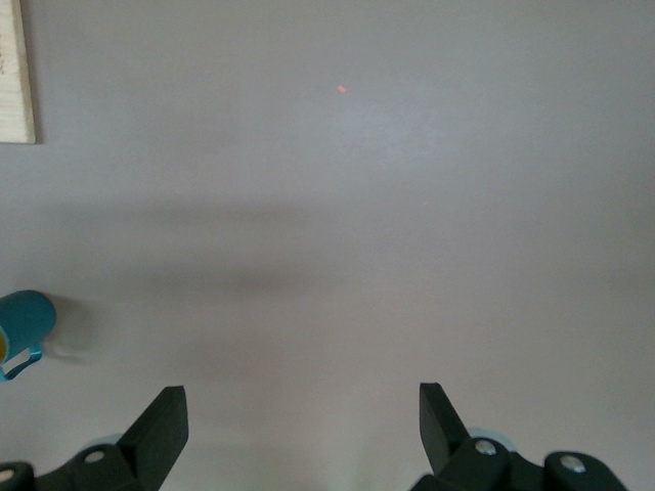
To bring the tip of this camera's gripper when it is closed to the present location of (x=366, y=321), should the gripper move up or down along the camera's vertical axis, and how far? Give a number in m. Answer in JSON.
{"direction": "down", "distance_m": 0.052}

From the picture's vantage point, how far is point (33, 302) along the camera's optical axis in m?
0.551

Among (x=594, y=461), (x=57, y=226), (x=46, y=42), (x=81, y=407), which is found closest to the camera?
(x=594, y=461)

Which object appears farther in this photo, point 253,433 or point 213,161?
point 253,433

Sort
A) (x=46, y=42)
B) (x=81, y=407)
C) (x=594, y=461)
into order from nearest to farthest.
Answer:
1. (x=594, y=461)
2. (x=46, y=42)
3. (x=81, y=407)

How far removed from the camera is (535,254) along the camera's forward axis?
0.576 m

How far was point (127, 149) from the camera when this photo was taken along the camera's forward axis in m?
0.536

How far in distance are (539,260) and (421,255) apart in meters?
0.177

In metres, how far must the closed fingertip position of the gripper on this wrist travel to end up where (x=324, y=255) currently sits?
0.411

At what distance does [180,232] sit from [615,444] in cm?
77.0

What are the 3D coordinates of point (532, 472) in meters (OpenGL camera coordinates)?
(0.052, -0.058, -0.101)

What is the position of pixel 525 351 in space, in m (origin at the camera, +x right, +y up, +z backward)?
(0.303, -0.162, -0.609)

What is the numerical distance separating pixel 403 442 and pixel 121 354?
466mm

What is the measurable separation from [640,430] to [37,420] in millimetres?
970

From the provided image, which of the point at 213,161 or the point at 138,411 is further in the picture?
the point at 138,411

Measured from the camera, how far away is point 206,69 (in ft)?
1.694

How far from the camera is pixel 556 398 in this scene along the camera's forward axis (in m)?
0.628

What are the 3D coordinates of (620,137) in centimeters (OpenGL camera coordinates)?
(40.2, 15.2, -54.3)

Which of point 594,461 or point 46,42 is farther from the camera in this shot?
point 46,42

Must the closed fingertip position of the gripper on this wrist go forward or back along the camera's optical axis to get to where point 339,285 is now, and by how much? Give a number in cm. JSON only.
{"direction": "forward", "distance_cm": 41.8}

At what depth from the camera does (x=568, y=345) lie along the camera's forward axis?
60.8cm

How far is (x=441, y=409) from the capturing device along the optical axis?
126 mm

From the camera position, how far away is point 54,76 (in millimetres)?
514

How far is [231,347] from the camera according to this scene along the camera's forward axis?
0.600m

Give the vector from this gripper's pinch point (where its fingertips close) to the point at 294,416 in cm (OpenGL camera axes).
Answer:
(-4.6, -21.0, -46.3)

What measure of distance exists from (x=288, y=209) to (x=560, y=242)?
398 millimetres

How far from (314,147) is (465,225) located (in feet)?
0.786
